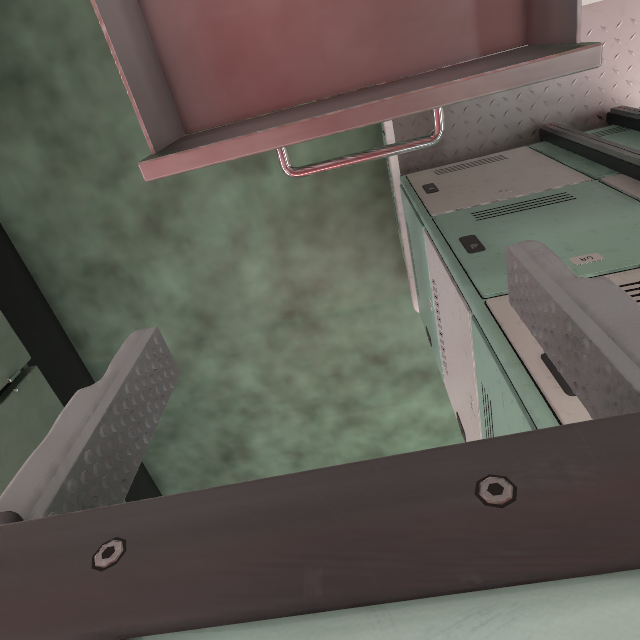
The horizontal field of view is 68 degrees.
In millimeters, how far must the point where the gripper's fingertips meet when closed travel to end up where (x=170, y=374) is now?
56

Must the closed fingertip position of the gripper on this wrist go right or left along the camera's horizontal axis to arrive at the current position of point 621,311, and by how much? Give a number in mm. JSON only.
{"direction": "right", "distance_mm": 60}

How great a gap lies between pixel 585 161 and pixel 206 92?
26.77 inches

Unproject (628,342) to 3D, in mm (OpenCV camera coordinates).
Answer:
(58, 4, 90)

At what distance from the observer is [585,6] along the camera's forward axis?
3.047ft

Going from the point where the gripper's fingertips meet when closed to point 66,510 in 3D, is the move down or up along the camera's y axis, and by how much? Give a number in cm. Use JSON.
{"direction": "down", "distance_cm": 4.1}

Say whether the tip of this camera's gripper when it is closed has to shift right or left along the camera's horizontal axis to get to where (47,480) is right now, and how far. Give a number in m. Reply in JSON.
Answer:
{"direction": "left", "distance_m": 0.061}

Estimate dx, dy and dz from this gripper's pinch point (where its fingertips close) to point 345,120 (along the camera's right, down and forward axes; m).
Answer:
(0.019, -0.171, 0.258)

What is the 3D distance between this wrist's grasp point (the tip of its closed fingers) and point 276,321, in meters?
1.331

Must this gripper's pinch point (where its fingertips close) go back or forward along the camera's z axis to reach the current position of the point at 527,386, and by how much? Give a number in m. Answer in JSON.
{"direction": "forward", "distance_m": 0.251}

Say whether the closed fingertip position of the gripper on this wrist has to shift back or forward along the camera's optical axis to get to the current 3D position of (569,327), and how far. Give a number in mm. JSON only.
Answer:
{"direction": "back", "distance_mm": 49}

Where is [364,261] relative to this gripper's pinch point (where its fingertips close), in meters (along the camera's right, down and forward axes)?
(0.126, -0.167, 1.221)

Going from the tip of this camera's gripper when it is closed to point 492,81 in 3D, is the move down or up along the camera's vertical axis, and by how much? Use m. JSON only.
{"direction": "up", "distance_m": 0.196}

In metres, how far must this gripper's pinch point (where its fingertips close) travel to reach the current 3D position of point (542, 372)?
0.320

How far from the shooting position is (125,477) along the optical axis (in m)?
0.121

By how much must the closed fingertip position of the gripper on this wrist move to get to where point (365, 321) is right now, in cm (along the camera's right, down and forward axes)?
(13.8, 0.7, 132.1)

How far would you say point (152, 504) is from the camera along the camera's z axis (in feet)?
0.225

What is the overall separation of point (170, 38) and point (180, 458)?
5.126 feet

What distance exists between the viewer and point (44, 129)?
1.202 metres

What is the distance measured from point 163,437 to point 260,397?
410 millimetres
